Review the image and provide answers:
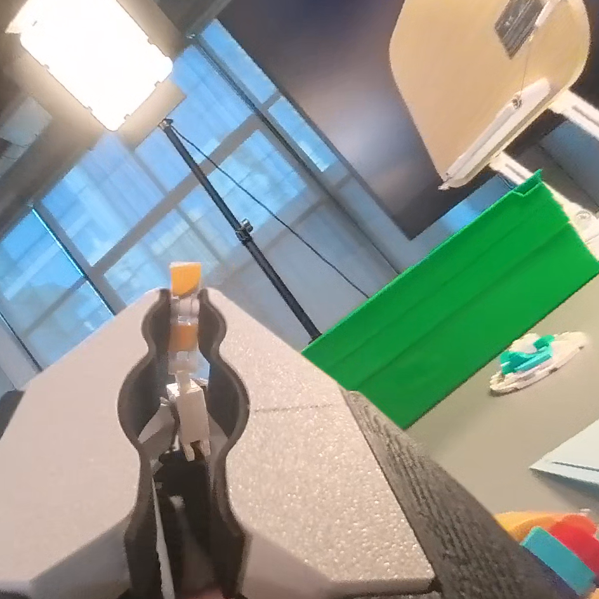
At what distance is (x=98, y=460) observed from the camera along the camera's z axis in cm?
7.4

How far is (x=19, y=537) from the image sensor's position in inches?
2.36

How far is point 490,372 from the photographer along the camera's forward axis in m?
0.45

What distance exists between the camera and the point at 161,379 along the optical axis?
137 millimetres

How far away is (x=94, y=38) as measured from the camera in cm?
106.0

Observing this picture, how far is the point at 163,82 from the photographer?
1.15m

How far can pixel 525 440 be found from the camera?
29.2cm

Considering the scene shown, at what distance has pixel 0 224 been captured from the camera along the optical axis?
10.660 feet
